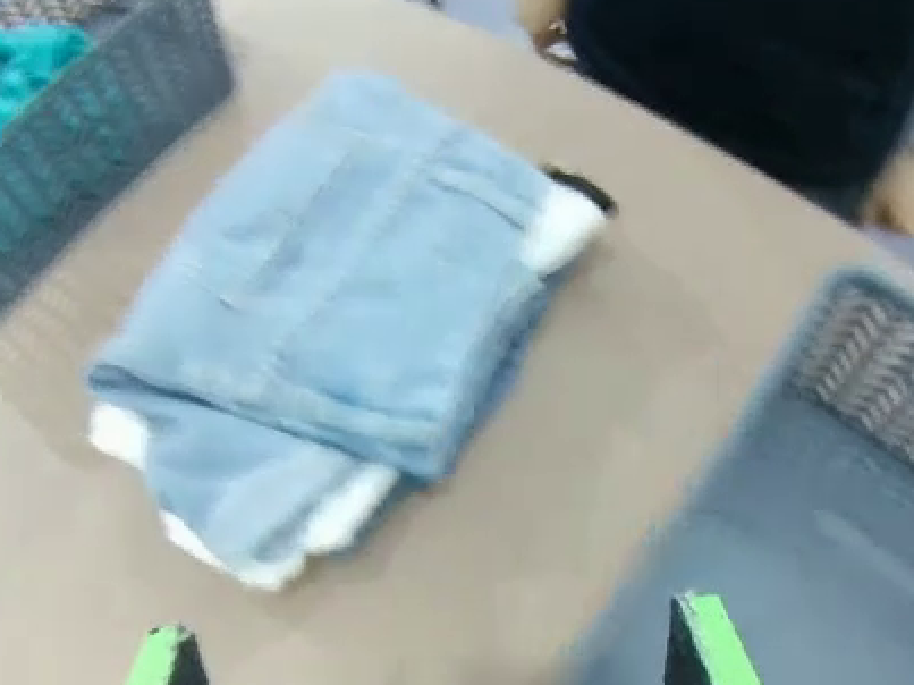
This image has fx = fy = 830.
Can you tell how far the teal-green garment near x=17, y=62 is from the camera, in cm? -> 46.7
How wide is the denim near x=334, y=316 from the gripper's point of view, in cm? -> 18.9
Estimate the real-world distance between the teal-green garment near x=17, y=62 and the denim near x=334, y=316. [cm] -> 31.5
What's the distance from my viewpoint to the denim near x=334, y=316, in cm? -> 41.0
